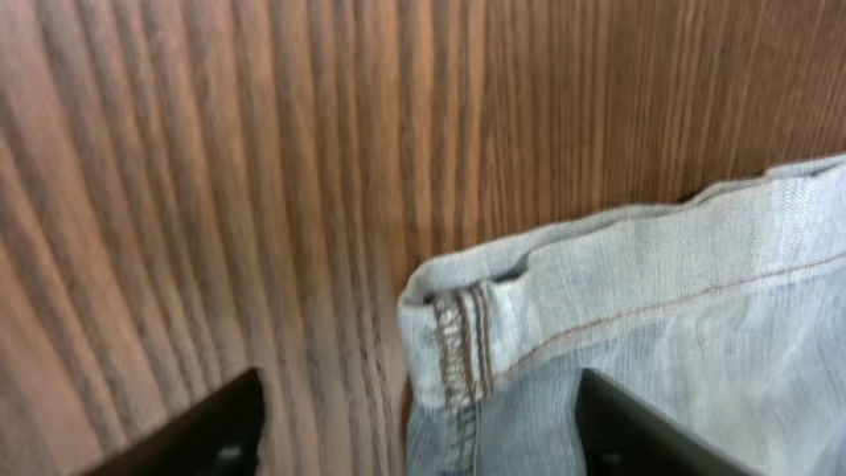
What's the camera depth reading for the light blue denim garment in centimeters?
12.9 centimeters
